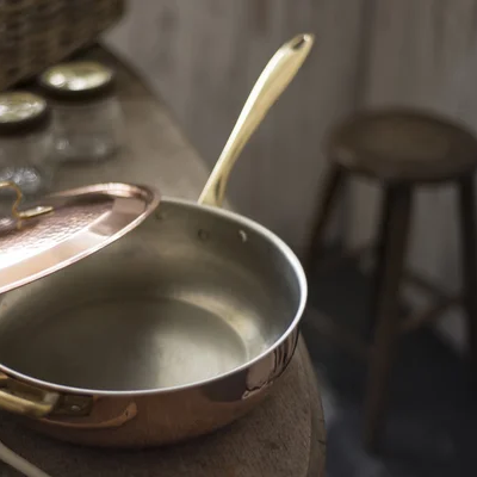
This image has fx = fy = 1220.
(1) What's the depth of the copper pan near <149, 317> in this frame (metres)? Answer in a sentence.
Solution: The copper pan near <149, 317> is at a depth of 1.163 metres.
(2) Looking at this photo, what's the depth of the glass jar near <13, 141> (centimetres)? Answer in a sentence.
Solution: The glass jar near <13, 141> appears at a camera distance of 131.7 centimetres.
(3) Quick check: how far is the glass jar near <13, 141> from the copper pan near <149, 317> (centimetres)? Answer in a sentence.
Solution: In the real scene, the glass jar near <13, 141> and the copper pan near <149, 317> are separated by 27.9 centimetres, point to point.
